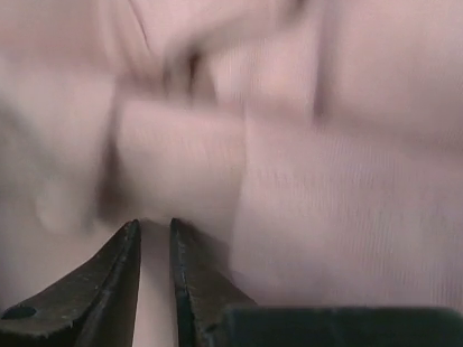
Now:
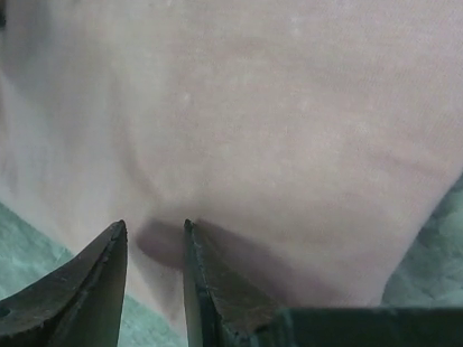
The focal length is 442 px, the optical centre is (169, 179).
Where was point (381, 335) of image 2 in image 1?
on the gripper
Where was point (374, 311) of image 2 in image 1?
on the gripper
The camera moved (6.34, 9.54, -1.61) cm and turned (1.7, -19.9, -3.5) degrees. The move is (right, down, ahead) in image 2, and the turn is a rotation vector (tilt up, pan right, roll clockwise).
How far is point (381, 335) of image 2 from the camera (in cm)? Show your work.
Match in image 1: it moves with the camera, so can't triangulate
Depth ≈ 3.2 cm
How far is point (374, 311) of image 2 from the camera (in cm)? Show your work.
Match in image 1: it moves with the camera, so can't triangulate
Depth ≈ 3.4 cm
